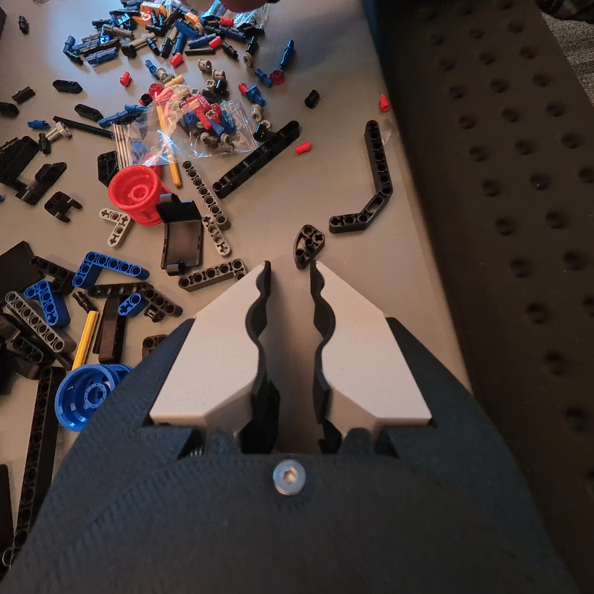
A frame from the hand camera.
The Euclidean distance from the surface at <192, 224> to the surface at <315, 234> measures 8 cm.
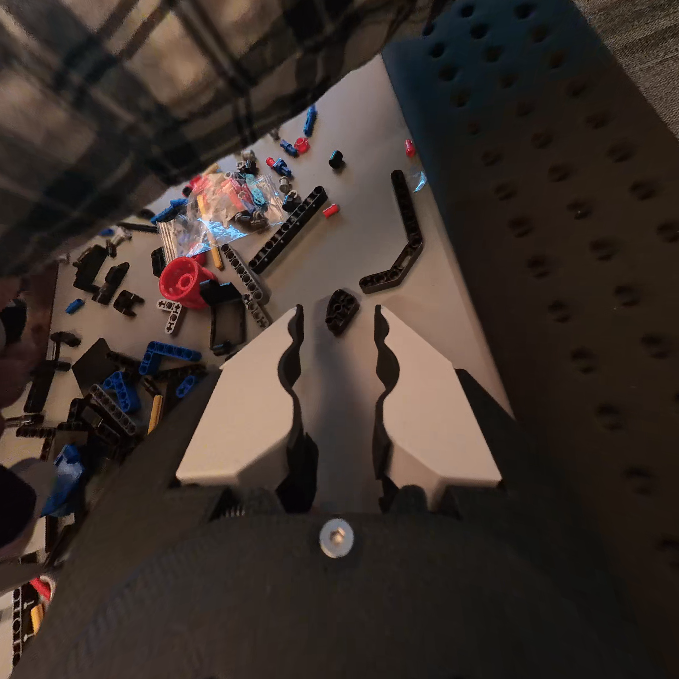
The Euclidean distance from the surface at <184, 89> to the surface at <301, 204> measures 11 cm.
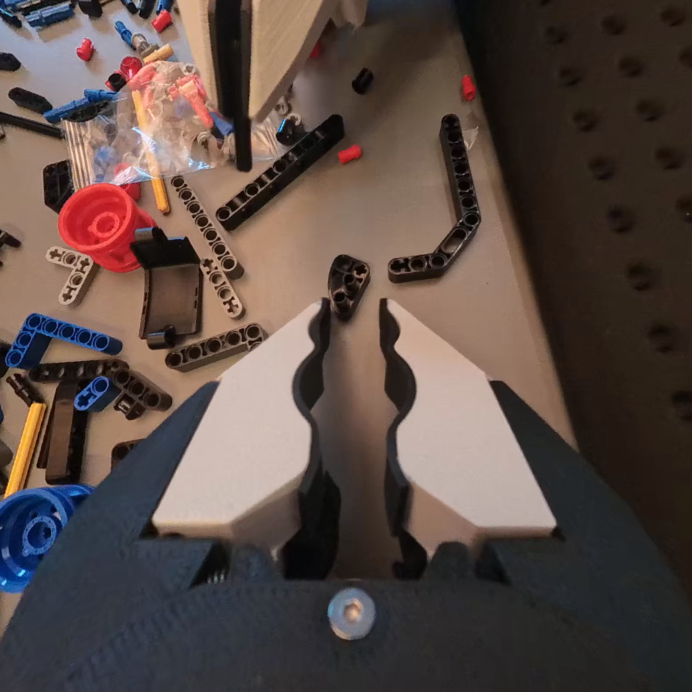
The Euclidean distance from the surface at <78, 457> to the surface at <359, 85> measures 20 cm.
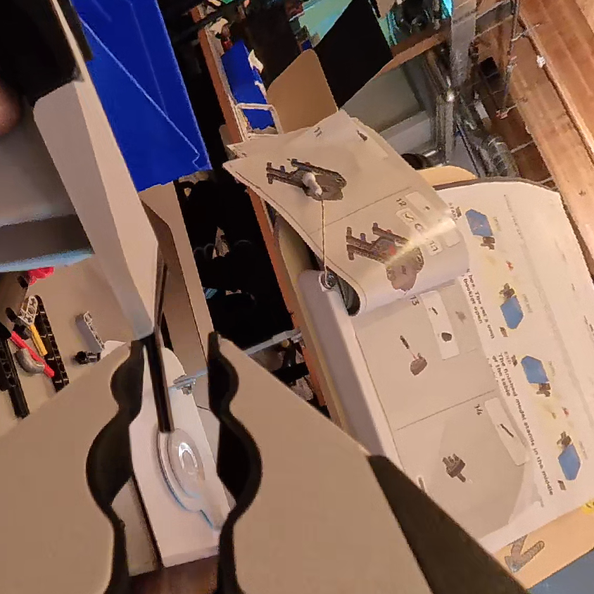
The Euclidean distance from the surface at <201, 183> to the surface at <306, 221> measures 233 cm.
